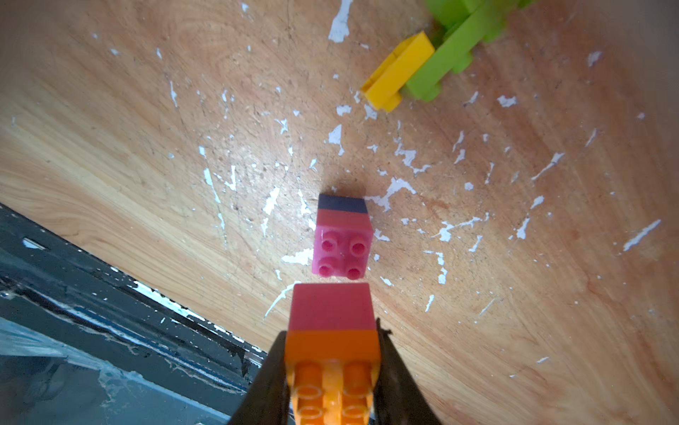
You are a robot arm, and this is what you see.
Quick one: pixel (158, 141) or pixel (497, 315), which is farther out from the camera? Answer: That's pixel (497, 315).
Estimate the true distance between pixel (497, 315) and pixel (283, 386). Give it in cm. Answer: The distance is about 11.4 centimeters.
Quick one: depth of pixel (283, 386) (cm)? Answer: 7.3 centimeters, roughly.
What's the 3D distance pixel (187, 202) to pixel (208, 275) (cm)? Answer: roughly 3.9 centimeters
Find out if pixel (187, 202) is farther than 24 centimeters from the camera Answer: no
Identify whichever of pixel (208, 275) and pixel (270, 189) lies farther from the camera. Answer: That would be pixel (208, 275).
What's the camera's distance to pixel (547, 58) (cm)? Answer: Depth: 7.6 centimeters.
distance pixel (547, 58) and pixel (158, 141)
Give it in cm. Answer: It's about 14.1 centimeters.
